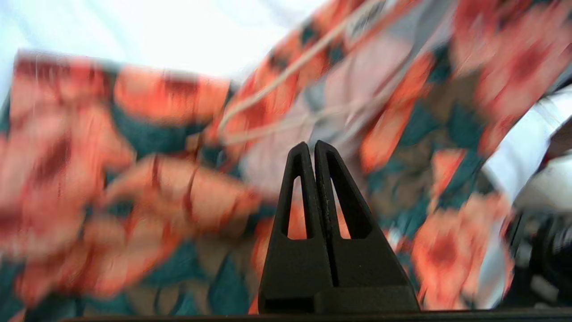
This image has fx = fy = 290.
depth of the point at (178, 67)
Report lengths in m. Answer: about 0.289 metres
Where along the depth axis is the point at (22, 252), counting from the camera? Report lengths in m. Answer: about 0.192 metres
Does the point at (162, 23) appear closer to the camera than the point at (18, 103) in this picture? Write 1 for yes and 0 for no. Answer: 0
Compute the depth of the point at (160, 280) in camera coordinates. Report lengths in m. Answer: about 0.215 metres
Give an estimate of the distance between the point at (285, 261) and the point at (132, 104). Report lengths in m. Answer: about 0.242 metres
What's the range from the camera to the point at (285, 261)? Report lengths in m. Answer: about 0.076 metres
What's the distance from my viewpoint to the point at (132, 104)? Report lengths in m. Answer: about 0.258 metres
